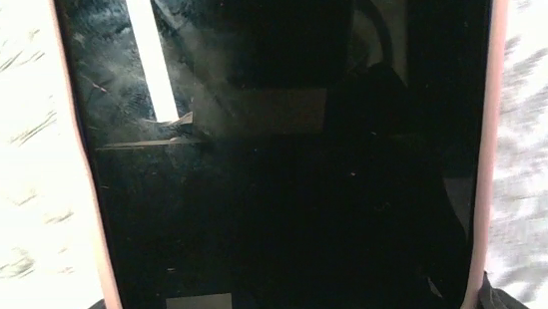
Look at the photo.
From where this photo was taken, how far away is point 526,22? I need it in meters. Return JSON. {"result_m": 0.200}
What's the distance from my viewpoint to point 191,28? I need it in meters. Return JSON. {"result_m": 0.074}
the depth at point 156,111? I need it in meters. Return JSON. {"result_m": 0.077}
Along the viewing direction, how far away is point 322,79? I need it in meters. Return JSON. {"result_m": 0.077}
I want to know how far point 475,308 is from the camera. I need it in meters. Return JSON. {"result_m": 0.088}
